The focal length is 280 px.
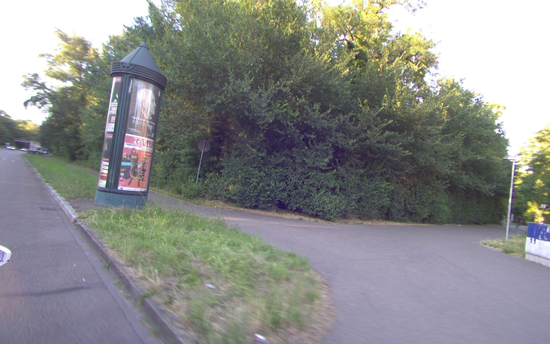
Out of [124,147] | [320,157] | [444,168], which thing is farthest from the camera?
[444,168]

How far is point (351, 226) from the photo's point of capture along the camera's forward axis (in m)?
12.3

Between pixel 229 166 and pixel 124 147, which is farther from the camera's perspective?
pixel 229 166

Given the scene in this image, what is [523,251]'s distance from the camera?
11536mm

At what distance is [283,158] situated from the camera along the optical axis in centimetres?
1245

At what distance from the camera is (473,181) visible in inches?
865

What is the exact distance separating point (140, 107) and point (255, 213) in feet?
19.9

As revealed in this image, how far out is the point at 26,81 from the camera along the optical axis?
45.1 meters

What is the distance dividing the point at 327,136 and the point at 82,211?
9.54m

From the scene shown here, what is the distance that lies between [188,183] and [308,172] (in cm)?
647

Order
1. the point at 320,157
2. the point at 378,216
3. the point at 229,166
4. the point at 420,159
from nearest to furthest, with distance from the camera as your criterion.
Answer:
the point at 320,157
the point at 229,166
the point at 378,216
the point at 420,159

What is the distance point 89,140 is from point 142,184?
24336 millimetres

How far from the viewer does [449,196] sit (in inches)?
928

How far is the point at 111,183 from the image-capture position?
8.72m

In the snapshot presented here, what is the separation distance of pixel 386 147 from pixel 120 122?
1071cm

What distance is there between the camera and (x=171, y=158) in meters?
17.3

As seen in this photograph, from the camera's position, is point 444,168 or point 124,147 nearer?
point 124,147

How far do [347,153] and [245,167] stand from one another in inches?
210

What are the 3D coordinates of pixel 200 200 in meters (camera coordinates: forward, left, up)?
(13.80, 3.73, -0.97)

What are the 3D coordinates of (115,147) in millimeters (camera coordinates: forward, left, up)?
(8746, 4978, 967)

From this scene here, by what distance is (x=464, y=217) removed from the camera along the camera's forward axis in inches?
1031

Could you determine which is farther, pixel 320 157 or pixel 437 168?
pixel 437 168

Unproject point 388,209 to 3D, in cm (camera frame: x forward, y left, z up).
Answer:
(1782, -709, -178)
